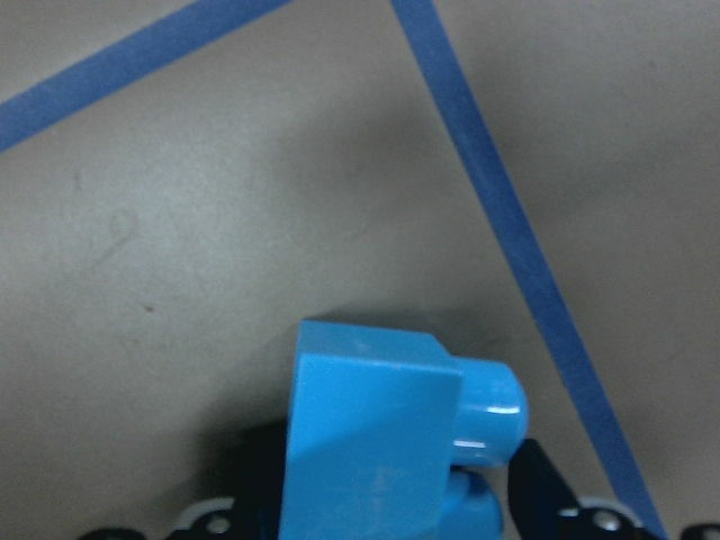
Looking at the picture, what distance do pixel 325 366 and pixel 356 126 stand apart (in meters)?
0.064

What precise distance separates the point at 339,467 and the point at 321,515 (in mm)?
12

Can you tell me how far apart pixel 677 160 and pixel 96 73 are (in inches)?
6.24

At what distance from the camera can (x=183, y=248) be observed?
141 millimetres

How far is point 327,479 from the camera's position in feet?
0.393

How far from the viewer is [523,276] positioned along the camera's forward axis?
0.153 metres

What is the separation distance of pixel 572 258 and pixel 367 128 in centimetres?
7.0

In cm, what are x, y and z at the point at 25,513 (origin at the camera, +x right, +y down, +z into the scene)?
(-9.8, 7.0, 15.0)

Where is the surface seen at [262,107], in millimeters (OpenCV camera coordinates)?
(-27, -42, 136)

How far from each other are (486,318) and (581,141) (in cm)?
5.7

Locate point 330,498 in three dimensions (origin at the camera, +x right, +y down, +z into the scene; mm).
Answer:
(-9, 53, 120)

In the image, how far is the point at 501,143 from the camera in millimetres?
144

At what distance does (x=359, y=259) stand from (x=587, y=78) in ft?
0.261

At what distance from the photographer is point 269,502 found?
121 millimetres

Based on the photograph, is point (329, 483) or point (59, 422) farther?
point (59, 422)

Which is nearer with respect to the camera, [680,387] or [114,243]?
[114,243]

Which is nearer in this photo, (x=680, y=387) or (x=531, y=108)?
(x=531, y=108)

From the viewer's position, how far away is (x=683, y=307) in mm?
161

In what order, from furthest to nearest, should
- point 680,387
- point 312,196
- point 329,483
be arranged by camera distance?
1. point 680,387
2. point 312,196
3. point 329,483

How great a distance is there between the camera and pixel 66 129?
13.2cm

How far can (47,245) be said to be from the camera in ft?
0.449

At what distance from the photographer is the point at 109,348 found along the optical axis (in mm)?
144

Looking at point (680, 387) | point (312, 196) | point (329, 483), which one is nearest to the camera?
point (329, 483)
